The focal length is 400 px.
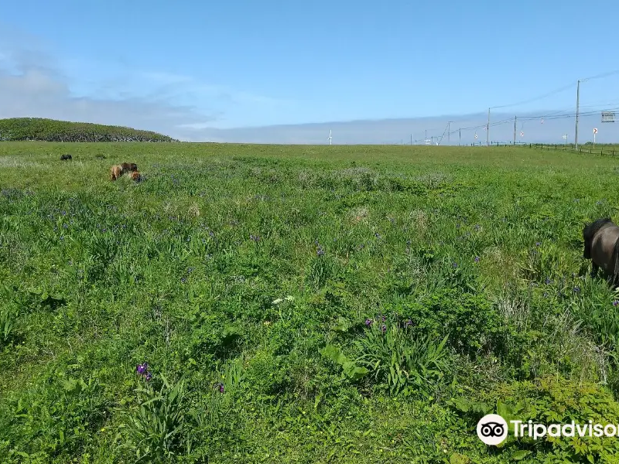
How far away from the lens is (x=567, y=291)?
20.1ft

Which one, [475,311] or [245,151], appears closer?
[475,311]

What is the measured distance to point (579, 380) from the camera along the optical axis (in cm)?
406

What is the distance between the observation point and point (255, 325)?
533cm

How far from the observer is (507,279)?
6.95 metres

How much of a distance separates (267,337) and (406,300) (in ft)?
6.11

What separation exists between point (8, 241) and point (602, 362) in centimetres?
1037

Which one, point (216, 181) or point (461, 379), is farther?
point (216, 181)

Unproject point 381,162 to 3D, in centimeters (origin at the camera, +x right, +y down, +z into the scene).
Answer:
(611, -592, 3436)

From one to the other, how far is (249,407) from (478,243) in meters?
6.28

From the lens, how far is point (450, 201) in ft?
42.0

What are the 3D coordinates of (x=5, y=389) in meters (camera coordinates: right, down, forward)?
(-3.34, 1.73, 4.34)

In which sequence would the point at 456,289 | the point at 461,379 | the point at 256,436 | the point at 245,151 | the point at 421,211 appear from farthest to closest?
the point at 245,151 > the point at 421,211 > the point at 456,289 > the point at 461,379 > the point at 256,436

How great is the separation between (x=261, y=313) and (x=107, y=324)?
2.15 metres

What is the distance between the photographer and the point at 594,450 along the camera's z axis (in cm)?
299

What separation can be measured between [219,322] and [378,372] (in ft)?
6.99

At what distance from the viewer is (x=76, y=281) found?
667cm

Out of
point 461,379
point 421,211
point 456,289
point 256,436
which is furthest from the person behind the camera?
point 421,211

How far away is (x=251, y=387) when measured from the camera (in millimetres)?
4084

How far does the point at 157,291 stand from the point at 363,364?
11.8ft

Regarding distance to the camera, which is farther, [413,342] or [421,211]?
[421,211]

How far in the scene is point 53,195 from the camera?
43.5 ft

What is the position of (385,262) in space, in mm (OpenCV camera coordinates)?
(1443, 579, 7624)
